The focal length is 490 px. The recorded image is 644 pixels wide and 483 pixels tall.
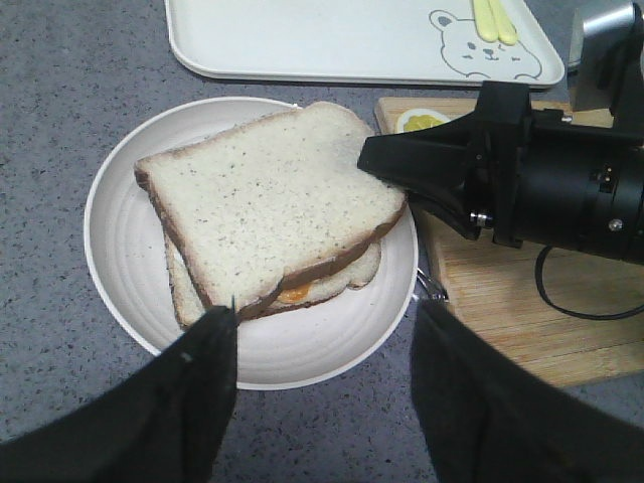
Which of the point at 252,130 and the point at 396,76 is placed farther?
the point at 396,76

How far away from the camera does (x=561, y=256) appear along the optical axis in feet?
1.182

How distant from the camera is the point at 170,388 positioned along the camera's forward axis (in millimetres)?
79

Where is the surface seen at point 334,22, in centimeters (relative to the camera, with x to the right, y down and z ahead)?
(1.1, -17.9, 45.2)

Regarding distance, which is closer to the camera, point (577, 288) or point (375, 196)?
point (375, 196)

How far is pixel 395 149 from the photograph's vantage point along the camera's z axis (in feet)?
0.921

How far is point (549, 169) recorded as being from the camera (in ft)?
0.764

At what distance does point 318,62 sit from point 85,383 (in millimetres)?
296

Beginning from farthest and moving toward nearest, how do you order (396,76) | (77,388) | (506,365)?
(396,76) > (77,388) > (506,365)

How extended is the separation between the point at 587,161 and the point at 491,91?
57 millimetres

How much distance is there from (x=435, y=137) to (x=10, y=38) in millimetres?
303

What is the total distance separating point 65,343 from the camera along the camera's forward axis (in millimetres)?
257

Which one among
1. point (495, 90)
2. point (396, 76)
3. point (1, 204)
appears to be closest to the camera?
point (495, 90)

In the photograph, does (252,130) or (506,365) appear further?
(252,130)

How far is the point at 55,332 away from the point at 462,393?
0.238 m

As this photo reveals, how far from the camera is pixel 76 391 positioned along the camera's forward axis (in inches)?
9.73

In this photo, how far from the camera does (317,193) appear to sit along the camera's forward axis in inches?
11.29

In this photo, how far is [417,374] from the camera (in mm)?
111

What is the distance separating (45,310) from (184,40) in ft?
0.753

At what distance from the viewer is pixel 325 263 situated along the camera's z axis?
0.272 m

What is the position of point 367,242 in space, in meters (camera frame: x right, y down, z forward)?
(0.027, 0.014, 0.291)

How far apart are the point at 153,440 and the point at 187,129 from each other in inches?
11.01

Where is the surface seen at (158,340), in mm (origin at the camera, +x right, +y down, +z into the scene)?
(-84, 62, 252)
